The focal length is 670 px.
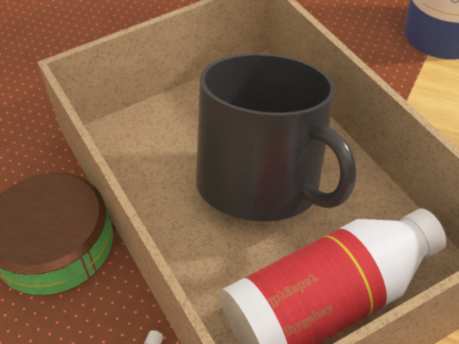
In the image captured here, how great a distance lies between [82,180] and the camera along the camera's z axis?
0.470 meters

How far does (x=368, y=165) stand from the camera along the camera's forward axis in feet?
1.664

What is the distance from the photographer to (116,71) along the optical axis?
1.739 ft

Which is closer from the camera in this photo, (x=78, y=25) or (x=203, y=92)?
(x=203, y=92)

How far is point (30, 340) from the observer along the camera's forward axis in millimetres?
431

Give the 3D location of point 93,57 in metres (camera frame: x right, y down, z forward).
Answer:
(-0.104, -0.087, 0.510)

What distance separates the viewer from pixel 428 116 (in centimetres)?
54.2

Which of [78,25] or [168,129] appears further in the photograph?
[78,25]

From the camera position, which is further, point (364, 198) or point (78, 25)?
point (78, 25)

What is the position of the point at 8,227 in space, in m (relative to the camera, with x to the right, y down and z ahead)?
(-0.148, 0.037, 0.446)

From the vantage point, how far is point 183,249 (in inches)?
18.37

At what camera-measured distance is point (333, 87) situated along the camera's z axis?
0.439 meters

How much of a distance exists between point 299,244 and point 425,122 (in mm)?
118

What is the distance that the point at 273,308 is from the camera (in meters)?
0.373

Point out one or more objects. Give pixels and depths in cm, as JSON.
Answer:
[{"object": "can", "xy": [52, 233], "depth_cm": 44.1}, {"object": "bottle", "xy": [331, 281], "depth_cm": 38.4}]

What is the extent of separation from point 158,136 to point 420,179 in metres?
0.207

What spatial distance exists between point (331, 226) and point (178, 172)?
4.88 inches

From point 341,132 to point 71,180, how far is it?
21.3cm
